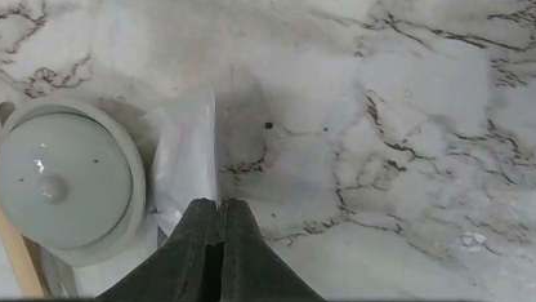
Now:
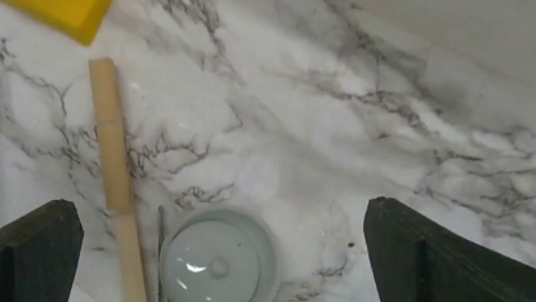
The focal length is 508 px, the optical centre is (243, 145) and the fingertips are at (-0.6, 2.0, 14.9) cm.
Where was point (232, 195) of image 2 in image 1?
[91, 73]
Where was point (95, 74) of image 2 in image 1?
out of view
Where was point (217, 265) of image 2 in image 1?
[45, 187]
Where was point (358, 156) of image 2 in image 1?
out of view
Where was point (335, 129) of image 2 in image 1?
out of view
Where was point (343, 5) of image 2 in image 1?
out of view
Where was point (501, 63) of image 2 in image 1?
out of view
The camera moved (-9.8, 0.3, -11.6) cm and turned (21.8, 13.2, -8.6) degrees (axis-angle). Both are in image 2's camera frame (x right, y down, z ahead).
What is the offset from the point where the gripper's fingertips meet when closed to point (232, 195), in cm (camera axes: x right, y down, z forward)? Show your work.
Same point in image 1: (91, 73)
Lens distortion: small
With the camera's turn undone = (91, 73) rotated by (-21.8, -13.2, 8.6) degrees = (-53, 237)
Disparity in x = -53 − 232 = -285 px
Pixels from centre = -53 − 243 = -296 px
Depth = (focal length × move right − pixels from centre × move ahead) ÷ disparity = (508 × (-9.8) − (-296) × (-11.6)) ÷ (-285) = (-4978.4 − 3433.6) ÷ (-285) = -8412 ÷ (-285) = 29.5 cm
Right of the camera = (x − centre x) × depth ÷ focal length = (232 − 243) × 29.5 ÷ 508 = -0.6 cm
Down from the camera = (y − centre y) × depth ÷ focal length = (195 − 145) × 29.5 ÷ 508 = 2.9 cm
From the fingertips = (right, down, depth) − fingertips = (-0.6, 2.9, 29.5) − (-0.6, 2.0, 14.9) = (0.0, 0.9, 14.6) cm
Between the fingers? no
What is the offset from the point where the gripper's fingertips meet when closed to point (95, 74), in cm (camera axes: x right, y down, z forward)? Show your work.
Same point in image 1: out of view, so can't triangulate
Estimated depth ≈ 29.0 cm
Right of the camera = (x − centre x) × depth ÷ focal length = (95 − 243) × 29.0 ÷ 508 = -8.4 cm
Down from the camera = (y − centre y) × depth ÷ focal length = (74 − 145) × 29.0 ÷ 508 = -4.1 cm
From the fingertips = (right, down, depth) − fingertips = (-8.4, -4.1, 29.0) − (-0.6, 2.0, 14.9) = (-7.8, -6.1, 14.1) cm
Between the fingers? no
